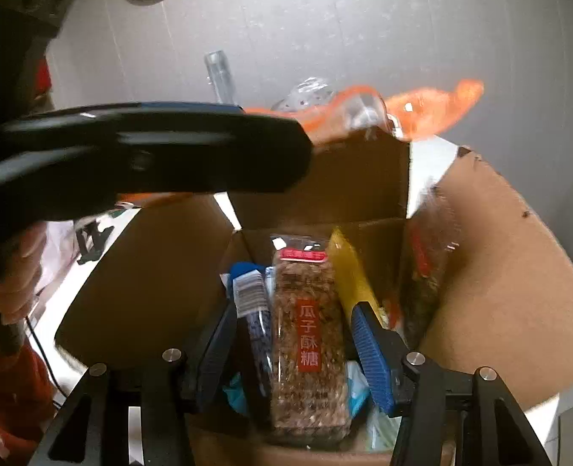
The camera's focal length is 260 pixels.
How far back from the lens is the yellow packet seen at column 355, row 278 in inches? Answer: 5.8in
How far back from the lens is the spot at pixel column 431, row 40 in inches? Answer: 29.3in
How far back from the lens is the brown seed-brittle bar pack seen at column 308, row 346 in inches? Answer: 5.3in
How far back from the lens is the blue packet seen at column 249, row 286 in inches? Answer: 6.6in
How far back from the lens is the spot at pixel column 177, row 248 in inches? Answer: 5.8in
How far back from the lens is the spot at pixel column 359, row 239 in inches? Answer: 7.7in
